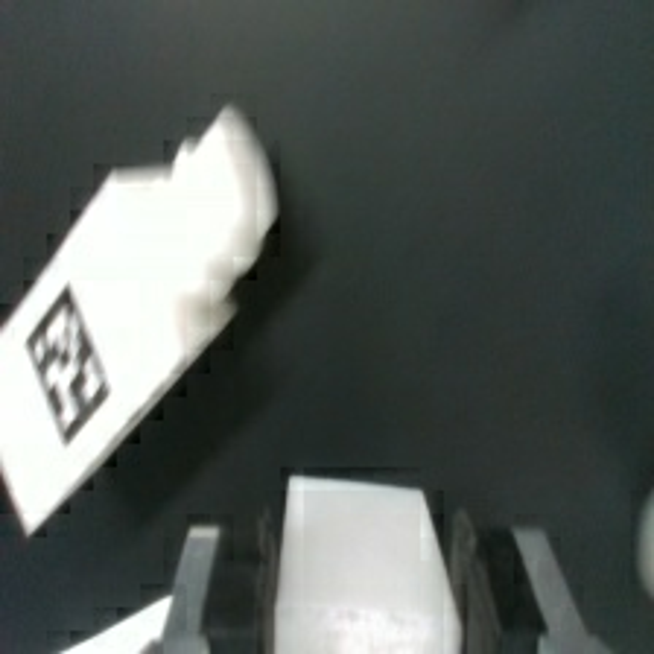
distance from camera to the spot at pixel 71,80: 15 centimetres
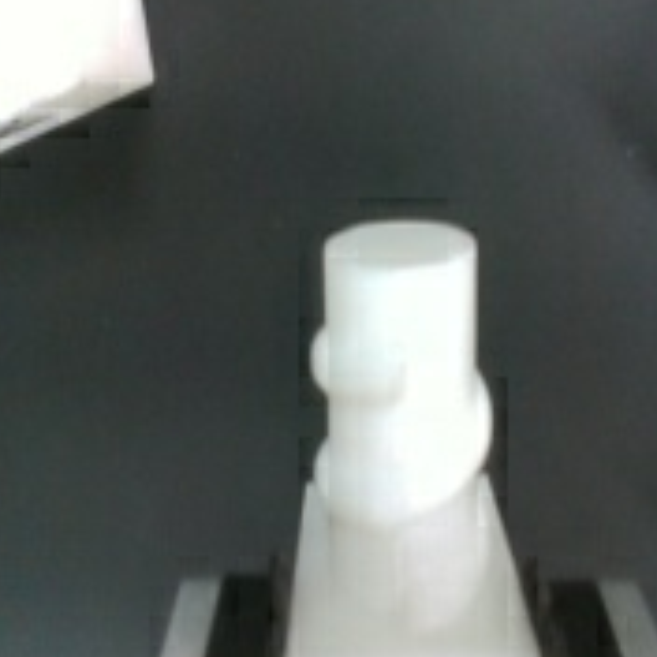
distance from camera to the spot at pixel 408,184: 14 centimetres
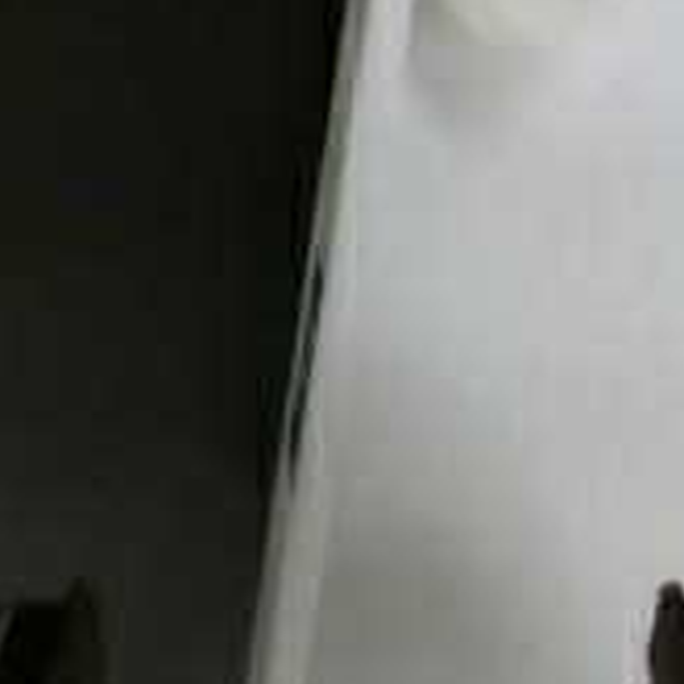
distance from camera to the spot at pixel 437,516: 14 centimetres
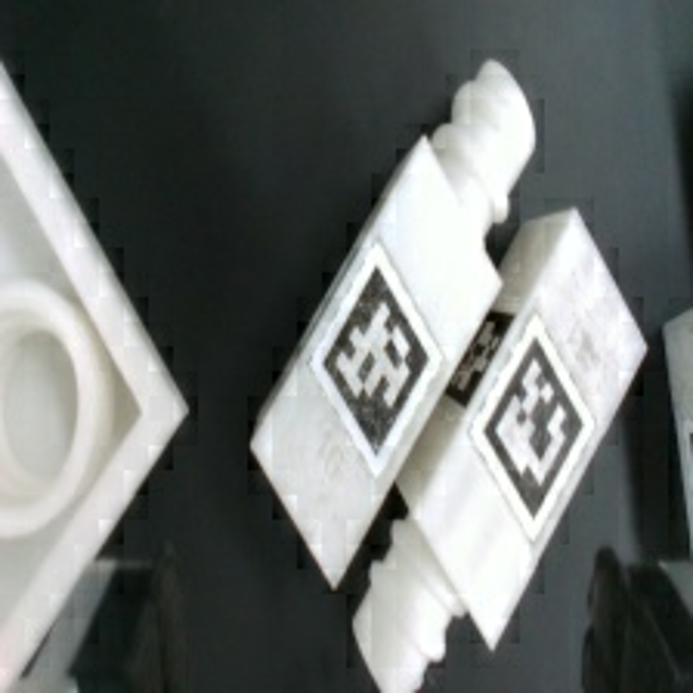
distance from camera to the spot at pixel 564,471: 13 centimetres
